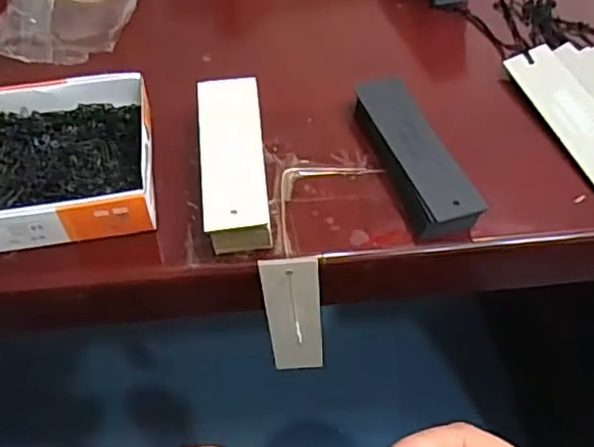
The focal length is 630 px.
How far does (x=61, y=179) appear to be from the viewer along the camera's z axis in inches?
14.80

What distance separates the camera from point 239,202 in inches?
13.70

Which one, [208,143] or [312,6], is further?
[312,6]

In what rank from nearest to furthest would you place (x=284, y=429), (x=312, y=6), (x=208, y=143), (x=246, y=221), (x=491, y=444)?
(x=491, y=444) → (x=246, y=221) → (x=208, y=143) → (x=312, y=6) → (x=284, y=429)

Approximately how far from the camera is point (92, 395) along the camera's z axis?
1.085 metres

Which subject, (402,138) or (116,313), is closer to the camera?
(402,138)

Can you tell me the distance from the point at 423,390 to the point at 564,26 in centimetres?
72.2

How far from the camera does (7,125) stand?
40.2cm

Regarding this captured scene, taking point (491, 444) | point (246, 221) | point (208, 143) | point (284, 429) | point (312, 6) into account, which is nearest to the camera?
point (491, 444)

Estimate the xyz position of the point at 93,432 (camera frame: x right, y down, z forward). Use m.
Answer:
(-0.347, 0.355, 1.073)

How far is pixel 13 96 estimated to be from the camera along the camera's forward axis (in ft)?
1.312

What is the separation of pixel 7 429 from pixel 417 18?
35.94 inches

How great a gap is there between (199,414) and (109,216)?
0.810 metres

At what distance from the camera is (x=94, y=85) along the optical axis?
409 mm

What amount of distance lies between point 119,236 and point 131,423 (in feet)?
2.678

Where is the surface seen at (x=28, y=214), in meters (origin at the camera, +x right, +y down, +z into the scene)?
(-0.144, -0.005, 0.337)

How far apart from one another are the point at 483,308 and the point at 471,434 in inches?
34.47

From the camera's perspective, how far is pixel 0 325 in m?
1.040

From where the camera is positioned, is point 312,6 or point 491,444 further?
point 312,6

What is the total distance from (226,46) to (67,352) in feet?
2.246

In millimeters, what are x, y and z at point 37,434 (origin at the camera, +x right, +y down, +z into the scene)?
(-434, 352, 1051)

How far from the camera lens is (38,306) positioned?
3.548 feet

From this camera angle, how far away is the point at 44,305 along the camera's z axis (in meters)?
1.086
